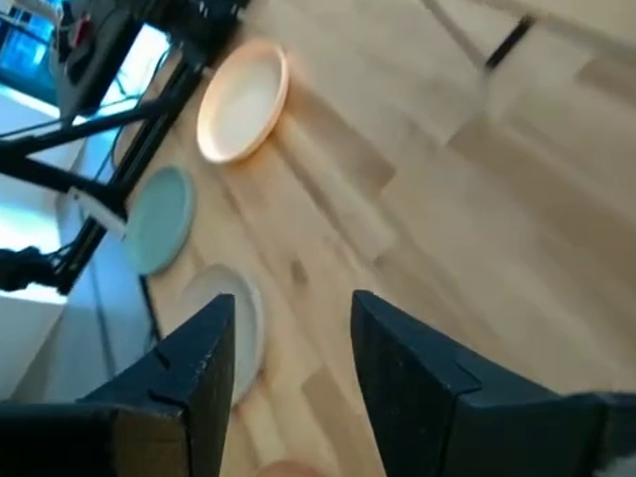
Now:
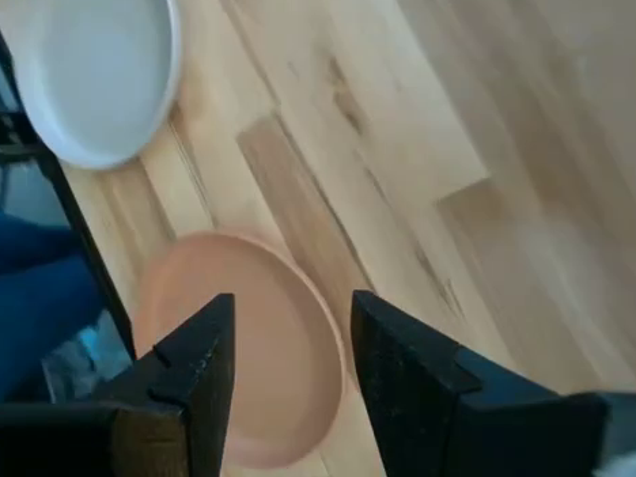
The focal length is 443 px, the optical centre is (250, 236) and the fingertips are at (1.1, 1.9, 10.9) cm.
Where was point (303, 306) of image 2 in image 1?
out of view
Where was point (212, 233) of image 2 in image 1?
[285, 459]
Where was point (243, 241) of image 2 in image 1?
[310, 468]
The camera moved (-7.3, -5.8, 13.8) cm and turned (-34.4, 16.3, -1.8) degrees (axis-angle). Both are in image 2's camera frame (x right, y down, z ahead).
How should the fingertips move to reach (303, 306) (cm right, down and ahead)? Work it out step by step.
In image 1: out of view, so can't triangulate
Estimated depth: about 31.2 cm
Right of the camera = (x - centre x) * depth / focal length = (303 - 250) * 31.2 / 443 = 3.7 cm
Down from the camera = (y - centre y) * depth / focal length = (306 - 236) * 31.2 / 443 = 4.9 cm
From the fingertips = (right, down, depth) - fingertips = (3.7, 4.9, 31.2) - (1.1, 1.9, 10.9) = (2.6, 3.0, 20.3) cm
Would closing now pinch that exact spot? no
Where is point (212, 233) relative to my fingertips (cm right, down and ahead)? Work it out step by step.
In image 1: (285, 459)
Lens distortion: small
Corrected for the turn = (285, 459) rotated by (34.4, -16.3, 1.8) degrees = (154, 175)
Disparity in x = 154 - 212 = -58 px
Pixels from centre = 154 - 250 = -96 px
Depth = (focal length * move right - pixels from centre * move ahead) / disparity = (443 * (-7.3) - (-96) * 13.8) / (-58) = (-3233.9 - (-1324.8)) / (-58) = -1909.1 / (-58) = 32.9 cm
Right of the camera = (x - centre x) * depth / focal length = (212 - 250) * 32.9 / 443 = -2.8 cm
Down from the camera = (y - centre y) * depth / focal length = (233 - 236) * 32.9 / 443 = -0.2 cm
From the fingertips = (right, down, depth) - fingertips = (-2.8, -0.2, 32.9) - (1.1, 1.9, 10.9) = (-3.9, -2.1, 22.0) cm
Would closing now pinch that exact spot? no
